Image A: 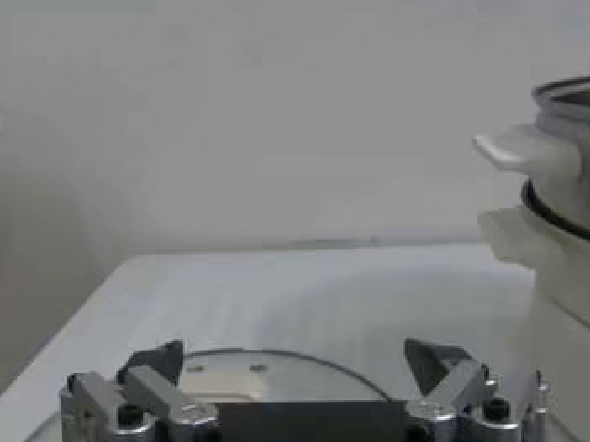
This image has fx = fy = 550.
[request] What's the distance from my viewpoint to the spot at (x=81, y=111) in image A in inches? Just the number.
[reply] 28.2
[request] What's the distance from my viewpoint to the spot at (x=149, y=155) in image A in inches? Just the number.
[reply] 28.6
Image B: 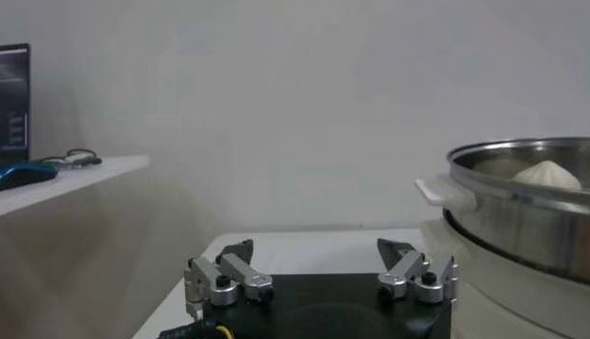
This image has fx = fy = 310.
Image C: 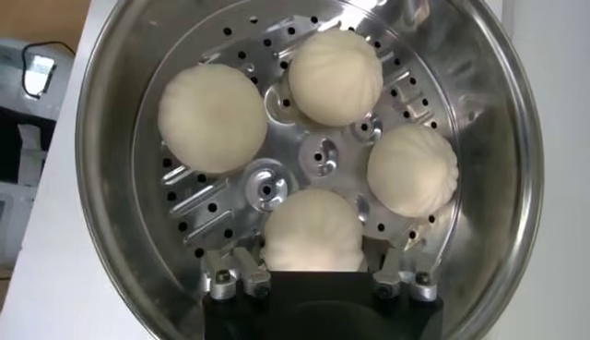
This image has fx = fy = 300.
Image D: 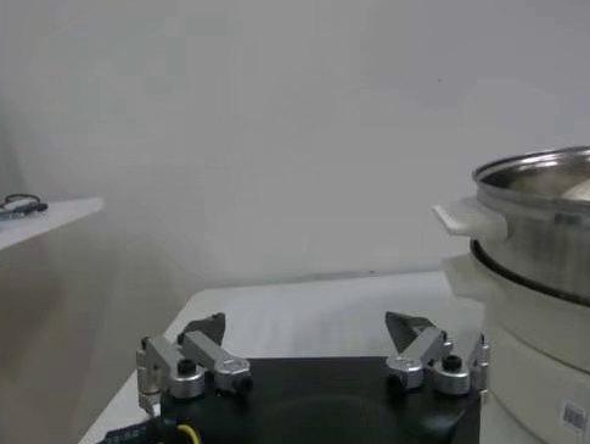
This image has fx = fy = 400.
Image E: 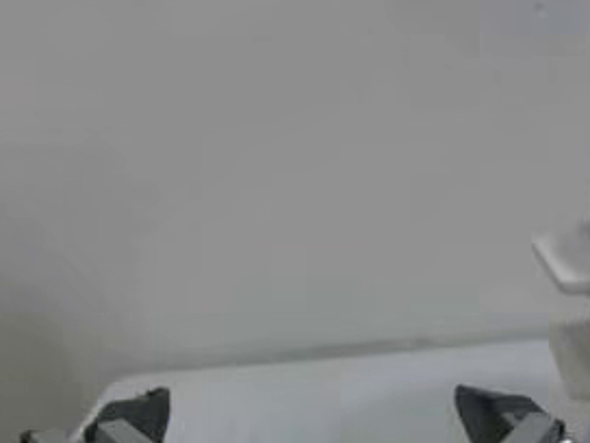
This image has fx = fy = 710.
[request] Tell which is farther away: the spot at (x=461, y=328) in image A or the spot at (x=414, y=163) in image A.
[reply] spot at (x=414, y=163) in image A
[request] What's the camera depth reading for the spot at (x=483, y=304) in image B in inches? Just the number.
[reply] 11.9
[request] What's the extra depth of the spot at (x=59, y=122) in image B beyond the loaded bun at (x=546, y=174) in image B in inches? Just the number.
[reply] 15.4
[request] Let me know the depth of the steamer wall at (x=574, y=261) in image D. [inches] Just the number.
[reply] 10.5
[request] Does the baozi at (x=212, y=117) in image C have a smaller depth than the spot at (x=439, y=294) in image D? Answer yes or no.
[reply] Yes.
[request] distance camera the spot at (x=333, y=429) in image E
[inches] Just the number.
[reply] 23.9
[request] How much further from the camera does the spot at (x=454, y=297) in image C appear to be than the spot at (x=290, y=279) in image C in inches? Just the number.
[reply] 1.9
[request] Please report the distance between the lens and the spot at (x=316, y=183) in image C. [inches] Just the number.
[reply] 9.5
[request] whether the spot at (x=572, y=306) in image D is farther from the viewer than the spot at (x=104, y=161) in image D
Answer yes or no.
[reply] No.
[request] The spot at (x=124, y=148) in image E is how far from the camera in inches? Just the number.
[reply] 28.9
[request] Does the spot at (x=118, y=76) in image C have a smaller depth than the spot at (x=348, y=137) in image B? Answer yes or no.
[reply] Yes.
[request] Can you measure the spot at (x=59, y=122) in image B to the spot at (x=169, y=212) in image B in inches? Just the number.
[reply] 13.7
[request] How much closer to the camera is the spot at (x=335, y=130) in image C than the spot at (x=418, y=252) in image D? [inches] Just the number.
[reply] 18.7
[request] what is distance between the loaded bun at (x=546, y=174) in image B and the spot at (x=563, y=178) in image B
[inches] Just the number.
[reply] 0.8
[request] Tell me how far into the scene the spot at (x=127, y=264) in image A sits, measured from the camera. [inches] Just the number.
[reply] 28.1
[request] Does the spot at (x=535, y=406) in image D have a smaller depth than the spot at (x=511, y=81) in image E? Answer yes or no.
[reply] Yes.
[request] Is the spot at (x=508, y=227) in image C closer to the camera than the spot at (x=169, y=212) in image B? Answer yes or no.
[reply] Yes.
